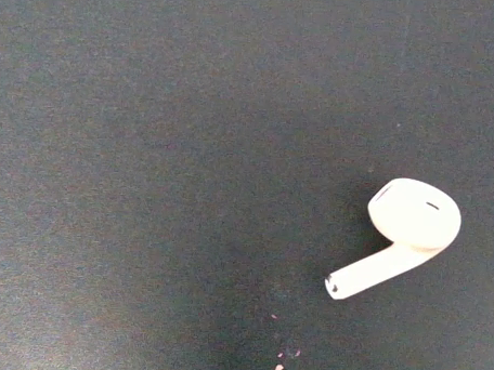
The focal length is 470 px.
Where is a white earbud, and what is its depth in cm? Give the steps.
Pixel: (415, 215)
Edges: (327, 289), (444, 192)
Size in pixels = sqrt((444 - 327)^2 + (289 - 192)^2) = 152 px
Physical size: about 3.2 cm
Depth = focal length * physical size / size in pixels = 470 * 3.2 / 152 = 9.9 cm
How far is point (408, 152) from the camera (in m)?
0.106
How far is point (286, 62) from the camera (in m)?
0.105
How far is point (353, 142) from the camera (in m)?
0.106
